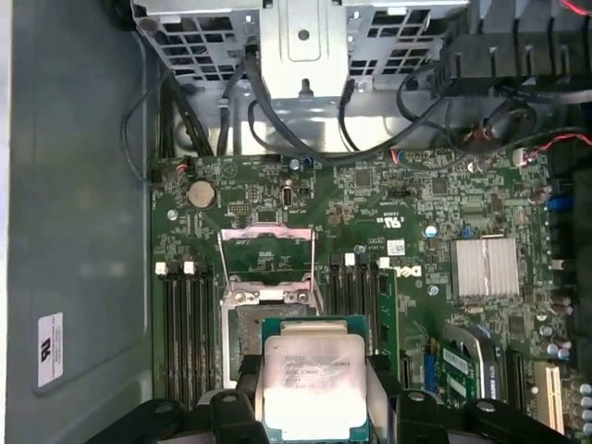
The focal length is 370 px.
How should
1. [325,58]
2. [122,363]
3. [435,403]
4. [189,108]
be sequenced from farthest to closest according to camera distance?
1. [189,108]
2. [122,363]
3. [325,58]
4. [435,403]

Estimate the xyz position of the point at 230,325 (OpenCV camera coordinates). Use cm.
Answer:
(-4.7, 7.3, 27.1)

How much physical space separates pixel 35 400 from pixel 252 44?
0.706 feet

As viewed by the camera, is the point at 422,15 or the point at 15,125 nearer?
the point at 15,125

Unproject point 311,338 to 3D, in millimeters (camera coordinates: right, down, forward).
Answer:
(7, 48, 156)

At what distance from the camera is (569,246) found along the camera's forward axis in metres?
0.265

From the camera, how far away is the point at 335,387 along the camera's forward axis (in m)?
0.153

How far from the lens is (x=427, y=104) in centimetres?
29.7

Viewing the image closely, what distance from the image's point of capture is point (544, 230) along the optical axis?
0.901ft

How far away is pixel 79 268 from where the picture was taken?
0.620ft

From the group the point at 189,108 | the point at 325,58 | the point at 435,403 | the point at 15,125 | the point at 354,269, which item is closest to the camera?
the point at 435,403

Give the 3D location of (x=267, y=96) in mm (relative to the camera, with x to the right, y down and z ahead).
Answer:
(-15, -74, 211)

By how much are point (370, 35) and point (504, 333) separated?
233mm

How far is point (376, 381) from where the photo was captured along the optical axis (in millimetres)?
132

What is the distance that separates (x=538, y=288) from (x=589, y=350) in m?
0.050

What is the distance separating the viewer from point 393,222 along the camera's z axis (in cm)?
27.7

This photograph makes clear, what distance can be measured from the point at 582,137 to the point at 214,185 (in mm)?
267

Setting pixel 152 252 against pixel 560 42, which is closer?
pixel 560 42

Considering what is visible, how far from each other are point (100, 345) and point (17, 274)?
0.088 meters

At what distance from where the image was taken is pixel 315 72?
0.201m

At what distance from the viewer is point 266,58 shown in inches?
7.95

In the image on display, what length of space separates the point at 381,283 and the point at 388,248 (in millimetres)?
30
